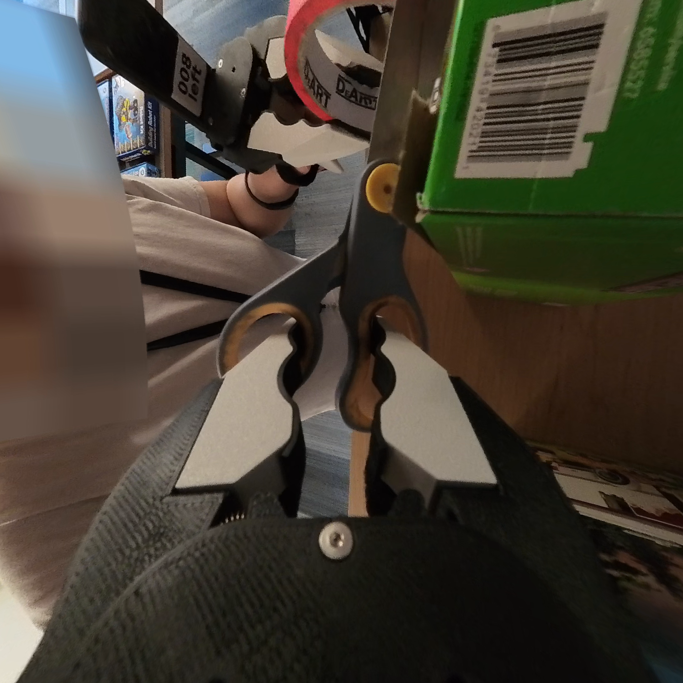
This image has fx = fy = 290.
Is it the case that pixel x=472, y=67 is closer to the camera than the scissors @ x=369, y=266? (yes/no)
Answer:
yes
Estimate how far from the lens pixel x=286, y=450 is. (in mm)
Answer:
Pixel x=286, y=450 sits about 70 millimeters away.
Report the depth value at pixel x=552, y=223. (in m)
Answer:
About 0.061 meters.
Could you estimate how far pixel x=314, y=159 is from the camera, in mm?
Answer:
Maybe 196 millimeters.
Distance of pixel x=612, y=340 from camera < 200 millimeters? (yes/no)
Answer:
no
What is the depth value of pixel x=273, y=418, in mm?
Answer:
Looks like 79 millimeters.
